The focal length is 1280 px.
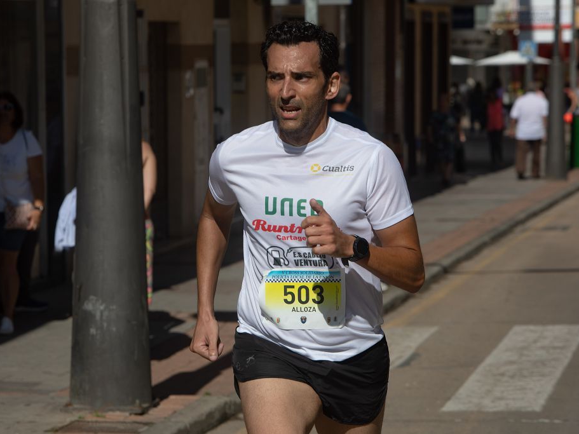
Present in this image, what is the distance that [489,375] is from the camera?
847cm

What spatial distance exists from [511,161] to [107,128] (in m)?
25.4

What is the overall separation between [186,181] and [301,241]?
11.8m

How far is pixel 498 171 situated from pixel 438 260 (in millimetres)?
14464

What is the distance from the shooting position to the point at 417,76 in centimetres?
2875

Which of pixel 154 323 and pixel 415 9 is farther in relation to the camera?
pixel 415 9

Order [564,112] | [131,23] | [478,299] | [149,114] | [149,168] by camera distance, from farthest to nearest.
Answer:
1. [564,112]
2. [149,114]
3. [478,299]
4. [149,168]
5. [131,23]

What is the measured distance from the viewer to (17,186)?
31.8ft

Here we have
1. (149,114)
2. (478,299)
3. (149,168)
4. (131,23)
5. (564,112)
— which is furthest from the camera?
(564,112)

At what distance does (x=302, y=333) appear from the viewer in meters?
4.29

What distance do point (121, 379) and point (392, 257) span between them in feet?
10.9

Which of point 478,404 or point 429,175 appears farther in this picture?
point 429,175

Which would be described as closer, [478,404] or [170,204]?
[478,404]

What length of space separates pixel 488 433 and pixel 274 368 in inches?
119

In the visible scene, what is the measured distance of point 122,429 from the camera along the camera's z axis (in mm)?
6752

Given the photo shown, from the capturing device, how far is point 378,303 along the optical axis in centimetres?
438

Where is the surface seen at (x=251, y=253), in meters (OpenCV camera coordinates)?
(-0.13, 0.12, 4.41)

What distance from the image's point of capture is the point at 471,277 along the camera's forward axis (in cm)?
1336

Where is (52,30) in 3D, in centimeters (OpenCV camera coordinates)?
(-224, -177, 1209)

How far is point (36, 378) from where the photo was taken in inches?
323

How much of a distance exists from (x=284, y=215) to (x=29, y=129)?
792cm

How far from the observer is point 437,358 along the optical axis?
9.13 meters

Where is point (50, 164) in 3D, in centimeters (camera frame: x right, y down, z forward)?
(-226, -49, 1206)
